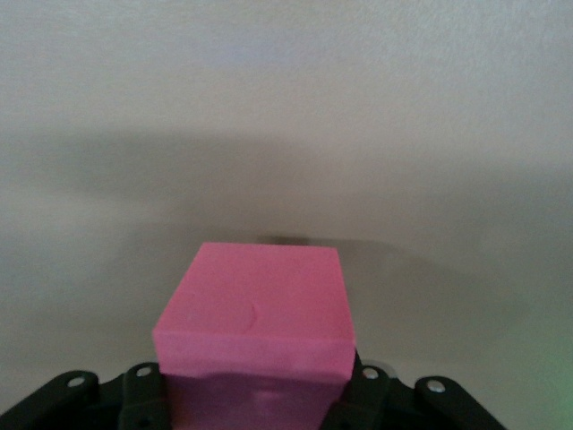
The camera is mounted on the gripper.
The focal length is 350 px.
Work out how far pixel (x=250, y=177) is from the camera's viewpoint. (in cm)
17.4 cm.
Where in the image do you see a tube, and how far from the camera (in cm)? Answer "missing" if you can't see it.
missing
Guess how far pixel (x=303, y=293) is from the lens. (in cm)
12.4 cm.
